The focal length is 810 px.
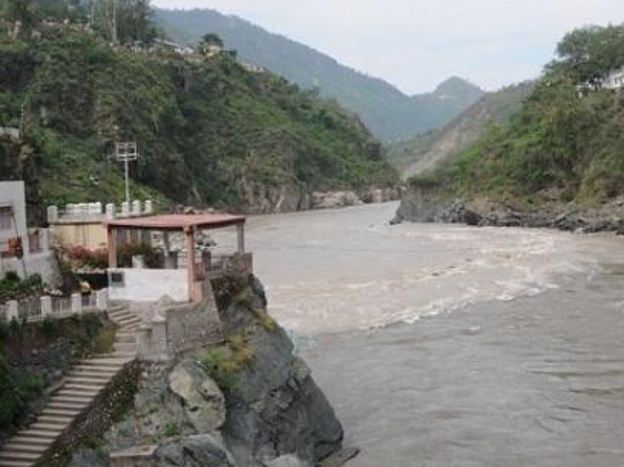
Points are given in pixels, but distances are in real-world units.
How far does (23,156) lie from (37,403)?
1620cm

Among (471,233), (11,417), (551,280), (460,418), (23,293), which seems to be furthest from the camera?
(471,233)

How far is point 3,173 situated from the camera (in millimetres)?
25322

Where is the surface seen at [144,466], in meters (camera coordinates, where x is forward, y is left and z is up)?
(12.90, 2.58, -3.60)

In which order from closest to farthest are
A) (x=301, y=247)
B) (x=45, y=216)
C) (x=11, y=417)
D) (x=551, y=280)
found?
1. (x=11, y=417)
2. (x=45, y=216)
3. (x=551, y=280)
4. (x=301, y=247)

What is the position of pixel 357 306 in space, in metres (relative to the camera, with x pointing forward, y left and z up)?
(34.47, -1.96, -3.09)

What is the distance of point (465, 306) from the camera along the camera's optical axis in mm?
33897

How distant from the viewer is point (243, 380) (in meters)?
15.5

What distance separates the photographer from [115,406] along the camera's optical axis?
13.8m

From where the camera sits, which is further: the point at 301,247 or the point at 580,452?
the point at 301,247

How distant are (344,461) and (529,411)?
542 cm

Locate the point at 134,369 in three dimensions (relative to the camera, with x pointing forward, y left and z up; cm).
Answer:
(1444, 309, -237)

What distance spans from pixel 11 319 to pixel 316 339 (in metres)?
15.7

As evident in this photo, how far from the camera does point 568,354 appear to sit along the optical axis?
2517 cm

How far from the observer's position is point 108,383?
13831 mm

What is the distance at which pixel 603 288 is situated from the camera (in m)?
36.7

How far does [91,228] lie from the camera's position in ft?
63.1

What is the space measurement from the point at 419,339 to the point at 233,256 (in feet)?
38.8

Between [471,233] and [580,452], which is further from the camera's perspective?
[471,233]

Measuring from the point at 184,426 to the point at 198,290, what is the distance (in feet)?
11.0

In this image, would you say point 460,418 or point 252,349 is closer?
point 252,349

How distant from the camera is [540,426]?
18966 mm

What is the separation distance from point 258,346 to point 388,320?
15.4 metres
